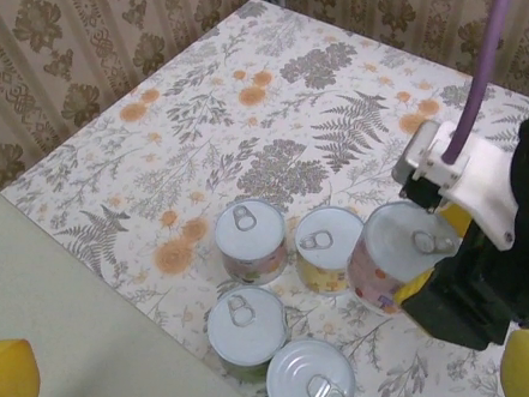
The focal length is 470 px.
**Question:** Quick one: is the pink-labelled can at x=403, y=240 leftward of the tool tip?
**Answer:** No

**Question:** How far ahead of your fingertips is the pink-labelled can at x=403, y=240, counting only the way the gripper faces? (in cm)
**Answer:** Around 23.6 cm

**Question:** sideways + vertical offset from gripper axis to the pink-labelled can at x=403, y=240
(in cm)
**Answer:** 10.8 cm to the right, 12.1 cm down

